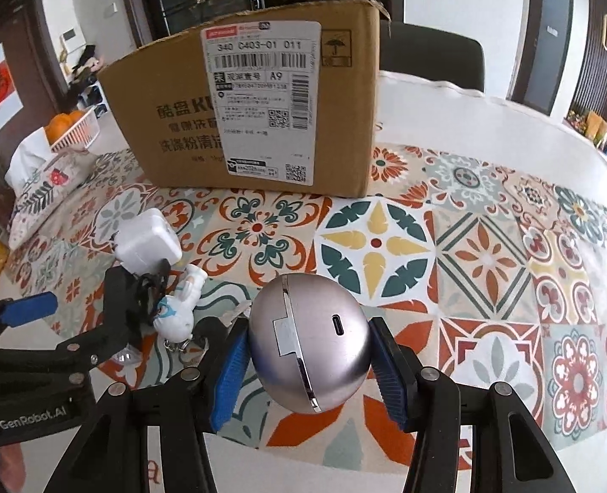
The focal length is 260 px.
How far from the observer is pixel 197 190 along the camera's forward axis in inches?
9.68

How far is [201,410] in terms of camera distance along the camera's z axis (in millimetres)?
61

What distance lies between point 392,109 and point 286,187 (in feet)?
0.733

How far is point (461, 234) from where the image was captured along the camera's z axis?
0.182m

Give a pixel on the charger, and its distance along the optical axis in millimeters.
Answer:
(148, 240), 160 millimeters

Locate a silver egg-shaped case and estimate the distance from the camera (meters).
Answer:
[309, 346], 0.092 meters

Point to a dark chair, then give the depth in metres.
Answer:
(433, 52), 0.473 metres

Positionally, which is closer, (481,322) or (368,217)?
(481,322)

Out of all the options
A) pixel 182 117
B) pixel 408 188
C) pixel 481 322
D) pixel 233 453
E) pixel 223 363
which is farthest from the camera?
pixel 408 188

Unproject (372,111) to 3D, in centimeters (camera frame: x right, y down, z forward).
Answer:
(4.3, -8.5, 14.5)

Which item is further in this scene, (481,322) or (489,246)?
(489,246)

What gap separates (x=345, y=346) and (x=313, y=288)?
0.027 metres

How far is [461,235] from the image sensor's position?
0.595 feet

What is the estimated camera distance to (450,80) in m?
0.493

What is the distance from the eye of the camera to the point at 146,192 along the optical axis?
26.1 centimetres

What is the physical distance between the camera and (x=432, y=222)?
192 millimetres

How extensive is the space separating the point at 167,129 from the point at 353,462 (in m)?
0.268

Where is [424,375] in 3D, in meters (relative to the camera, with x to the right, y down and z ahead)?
(0.038, 0.040, 0.069)

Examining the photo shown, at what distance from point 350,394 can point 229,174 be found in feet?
0.635

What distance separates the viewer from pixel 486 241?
175 millimetres
